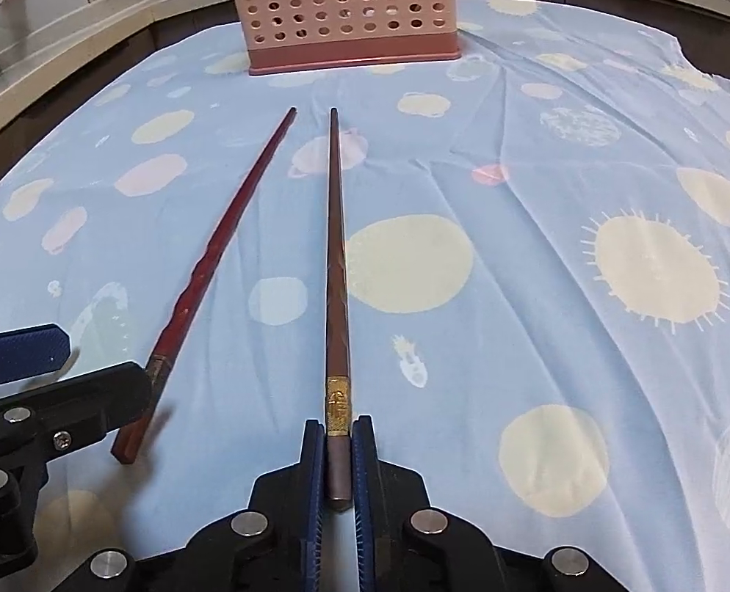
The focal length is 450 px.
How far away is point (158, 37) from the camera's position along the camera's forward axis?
2.503 feet

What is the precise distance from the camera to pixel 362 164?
0.228 m

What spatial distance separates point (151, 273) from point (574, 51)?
15.78 inches

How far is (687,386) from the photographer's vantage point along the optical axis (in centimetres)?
12.3

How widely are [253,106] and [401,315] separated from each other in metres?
0.227

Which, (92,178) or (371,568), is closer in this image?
(371,568)

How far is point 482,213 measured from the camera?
0.192 m

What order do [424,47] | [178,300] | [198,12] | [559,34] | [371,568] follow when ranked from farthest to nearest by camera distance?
[198,12] → [559,34] → [424,47] → [178,300] → [371,568]

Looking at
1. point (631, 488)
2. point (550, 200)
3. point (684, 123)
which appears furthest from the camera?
point (684, 123)

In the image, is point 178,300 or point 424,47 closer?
point 178,300

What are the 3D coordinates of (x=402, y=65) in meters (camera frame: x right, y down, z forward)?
(0.032, -0.187, 0.335)

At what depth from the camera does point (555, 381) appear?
0.133 meters

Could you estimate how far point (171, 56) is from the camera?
1.590 ft

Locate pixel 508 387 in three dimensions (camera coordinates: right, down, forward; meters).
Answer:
(0.044, 0.028, 0.134)

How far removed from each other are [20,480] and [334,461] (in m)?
0.080

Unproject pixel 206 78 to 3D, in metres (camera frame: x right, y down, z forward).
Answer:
(-0.147, -0.210, 0.379)

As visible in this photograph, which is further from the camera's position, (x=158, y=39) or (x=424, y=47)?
(x=158, y=39)

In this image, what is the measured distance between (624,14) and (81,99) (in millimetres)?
974

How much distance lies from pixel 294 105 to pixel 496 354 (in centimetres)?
23.2

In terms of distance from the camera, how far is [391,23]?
0.327 meters

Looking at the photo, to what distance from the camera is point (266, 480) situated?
0.295ft

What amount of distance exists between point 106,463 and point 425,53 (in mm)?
367

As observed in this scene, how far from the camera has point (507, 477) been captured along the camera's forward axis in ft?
0.374
